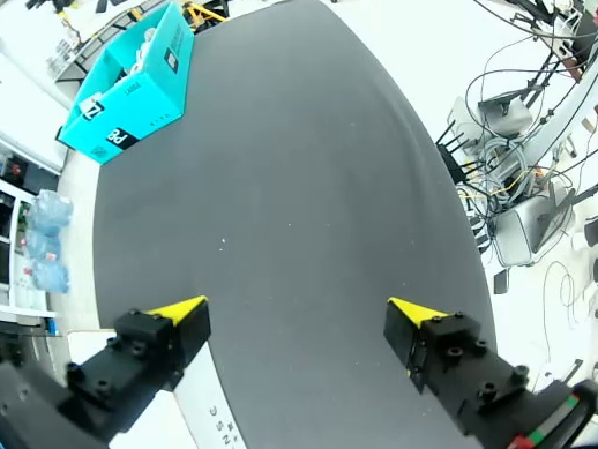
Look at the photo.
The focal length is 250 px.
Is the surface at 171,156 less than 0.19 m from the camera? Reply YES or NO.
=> NO.
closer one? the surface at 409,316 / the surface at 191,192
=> surface at 409,316
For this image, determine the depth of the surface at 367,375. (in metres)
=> 0.27
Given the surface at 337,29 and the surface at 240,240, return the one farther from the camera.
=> surface at 337,29
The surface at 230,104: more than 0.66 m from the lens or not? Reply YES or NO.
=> NO.
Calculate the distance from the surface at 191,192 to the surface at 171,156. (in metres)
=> 0.10
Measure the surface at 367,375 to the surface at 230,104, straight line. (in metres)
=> 0.51
